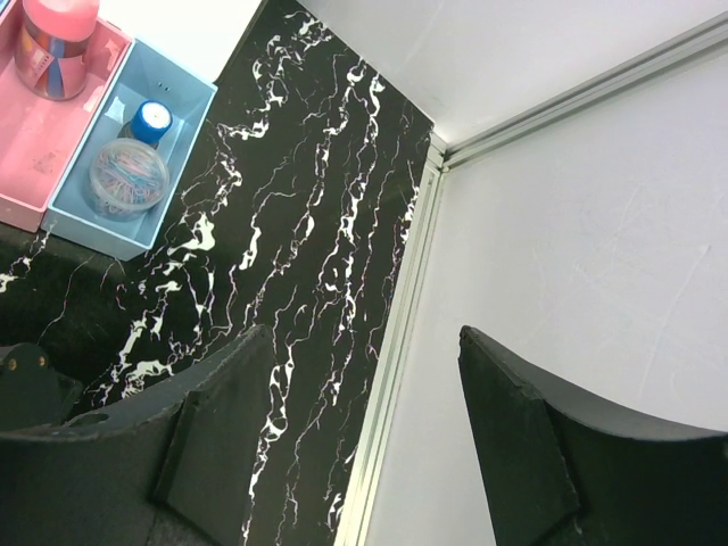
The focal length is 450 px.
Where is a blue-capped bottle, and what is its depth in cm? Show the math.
Pixel: (150, 121)
Opposite edges: (141, 141), (161, 103)
Apparent size = sqrt((161 - 141)^2 + (141 - 103)^2) = 43 px
Real size ≈ 3.8 cm
Depth = focal length * real size / apparent size = 450 * 3.8 / 43 = 39.8 cm
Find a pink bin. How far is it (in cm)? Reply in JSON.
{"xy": [23, 159], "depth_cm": 36.6}
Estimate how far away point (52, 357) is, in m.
0.361
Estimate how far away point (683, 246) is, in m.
0.428
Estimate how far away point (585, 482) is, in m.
0.062
